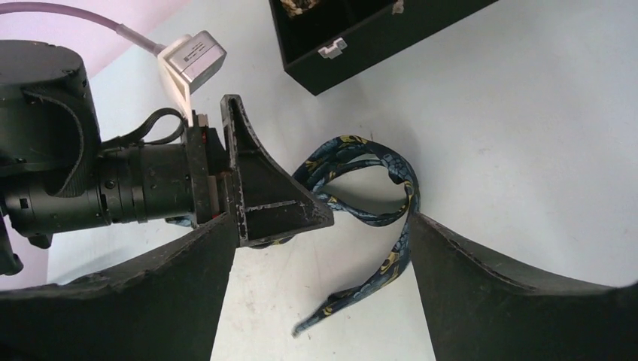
camera distance: the spot at pixel (133, 291) less than the spot at pixel (415, 292)? Reply YES or NO.

YES

As seen in the photo, which lies farther from the camera: the spot at pixel (492, 339) or the spot at pixel (156, 177)?

the spot at pixel (156, 177)

Distance, the spot at pixel (85, 121) to the spot at pixel (415, 292)?

32.2 cm

is the spot at pixel (289, 37) closer than 80 cm to the camera
Reply YES or NO.

YES

I need to know which is nearer the camera, the spot at pixel (85, 121) or the spot at pixel (221, 35).

the spot at pixel (85, 121)

